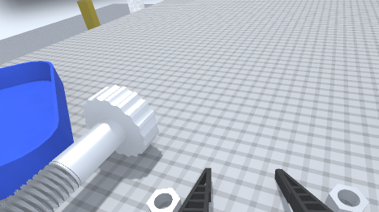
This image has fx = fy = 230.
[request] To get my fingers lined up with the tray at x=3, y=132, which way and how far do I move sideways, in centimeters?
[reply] left: 19.8 centimeters
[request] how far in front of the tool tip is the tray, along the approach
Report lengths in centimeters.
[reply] approx. 5.6 centimeters
